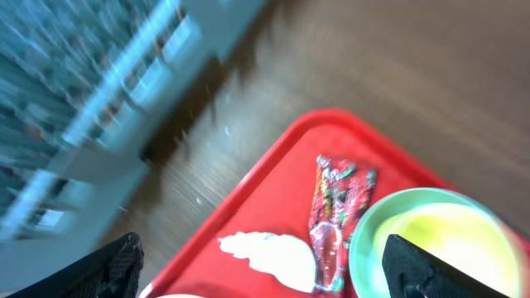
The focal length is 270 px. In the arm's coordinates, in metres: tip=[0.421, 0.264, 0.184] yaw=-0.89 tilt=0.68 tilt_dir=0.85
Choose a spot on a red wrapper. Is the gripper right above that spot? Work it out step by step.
Red wrapper: at (344, 175)
Where the gripper would land: (289, 225)
Gap right in the picture ≈ 0.059 m
Gap up in the picture ≈ 0.050 m
Picture right, in the arm's axes = (cos(yaw), sin(yaw)) = (cos(-0.89), sin(-0.89)) = (0.629, -0.777)
Picture up, in the arm's axes = (-sin(yaw), cos(yaw)) = (0.777, 0.629)
Move = gap right × picture right + gap up × picture up = 0.059 × (0.629, -0.777) + 0.050 × (0.777, 0.629) = (0.076, -0.014) m
Target = tip + move = (0.421, 0.264) + (0.076, -0.014) = (0.497, 0.250) m
Length of the move = √(0.076² + (-0.014)²) = 0.077 m
Lined up (within 0.02 m)? 0.077 ≥ 0.02, so no
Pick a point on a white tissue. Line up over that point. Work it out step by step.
White tissue: at (280, 256)
Where the gripper would land: (289, 225)
Gap right in the picture ≈ -0.008 m
Gap up in the picture ≈ -0.027 m
Picture right, in the arm's axes = (cos(yaw), sin(yaw)) = (cos(-0.89), sin(-0.89)) = (0.629, -0.777)
Picture up, in the arm's axes = (-sin(yaw), cos(yaw)) = (0.777, 0.629)
Move = gap right × picture right + gap up × picture up = -0.008 × (0.629, -0.777) + (-0.027) × (0.777, 0.629) = (-0.026, -0.011) m
Target = tip + move = (0.421, 0.264) + (-0.026, -0.011) = (0.395, 0.253) m
Length of the move = √((-0.026)² + (-0.011)²) = 0.028 m
Already lined up (within 0.02 m)? 0.028 ≥ 0.02, so no
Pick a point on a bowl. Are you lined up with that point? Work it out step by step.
Bowl: at (394, 215)
Where the gripper would land: (289, 225)
Gap right in the picture ≈ 0.091 m
Gap up in the picture ≈ 0.010 m
Picture right, in the arm's axes = (cos(yaw), sin(yaw)) = (cos(-0.89), sin(-0.89)) = (0.629, -0.777)
Picture up, in the arm's axes = (-sin(yaw), cos(yaw)) = (0.777, 0.629)
Move = gap right × picture right + gap up × picture up = 0.091 × (0.629, -0.777) + 0.010 × (0.777, 0.629) = (0.065, -0.064) m
Target = tip + move = (0.421, 0.264) + (0.065, -0.064) = (0.486, 0.200) m
Length of the move = √(0.065² + (-0.064)²) = 0.091 m
Lined up (within 0.02 m)? 0.091 ≥ 0.02, so no
